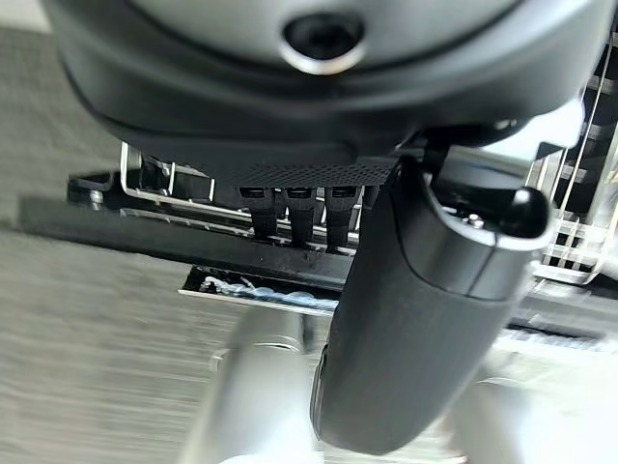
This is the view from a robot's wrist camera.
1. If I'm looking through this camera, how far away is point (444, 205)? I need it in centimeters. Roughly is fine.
6
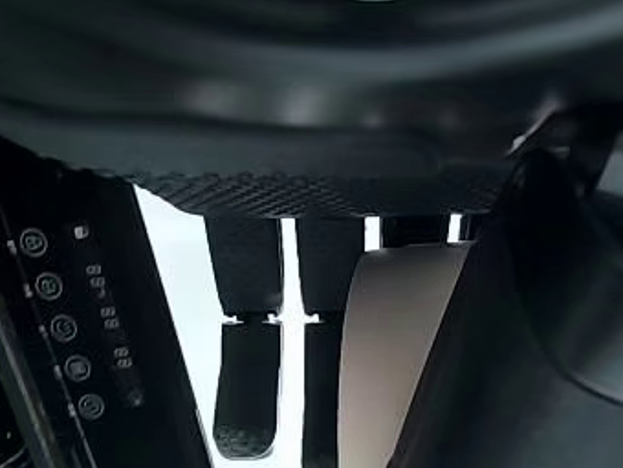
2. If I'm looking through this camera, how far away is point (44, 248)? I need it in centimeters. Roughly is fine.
36
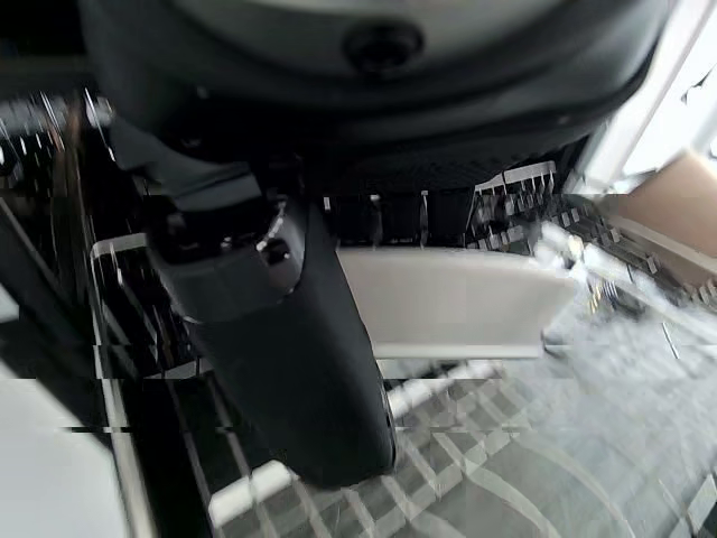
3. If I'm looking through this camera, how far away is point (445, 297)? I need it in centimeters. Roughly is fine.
11
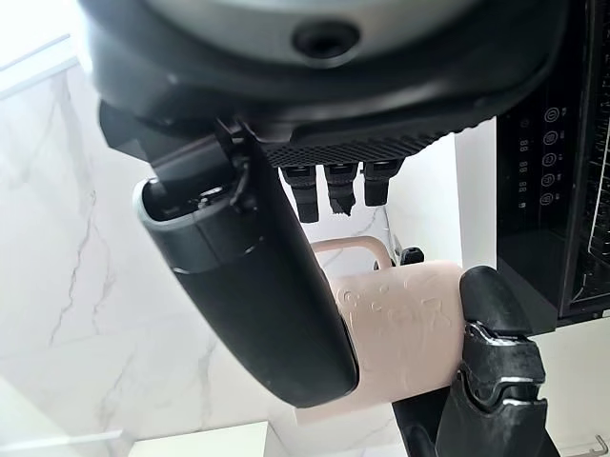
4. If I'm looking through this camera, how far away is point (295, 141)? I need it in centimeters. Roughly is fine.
7
